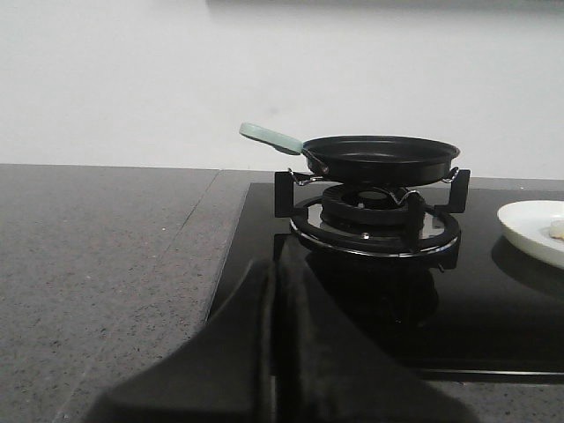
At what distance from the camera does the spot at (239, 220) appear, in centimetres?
49.9
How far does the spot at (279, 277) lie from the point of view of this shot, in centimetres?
11.8
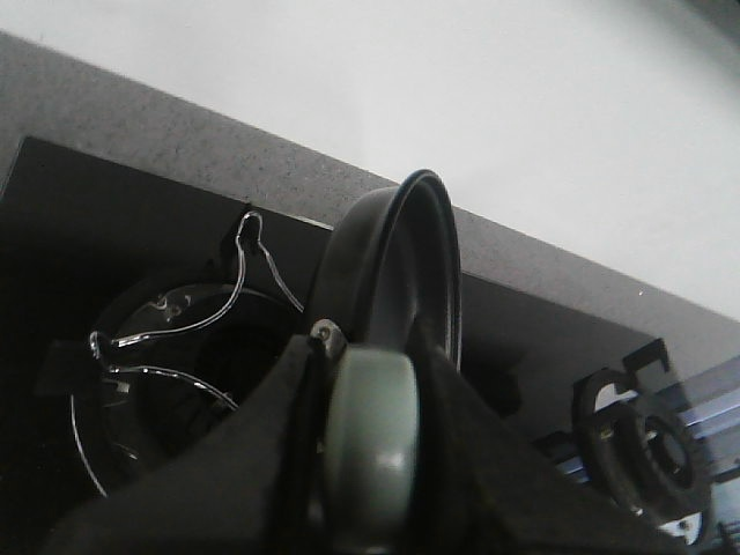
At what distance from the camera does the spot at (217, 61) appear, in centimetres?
46.5
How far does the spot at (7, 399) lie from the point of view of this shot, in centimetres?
28.1
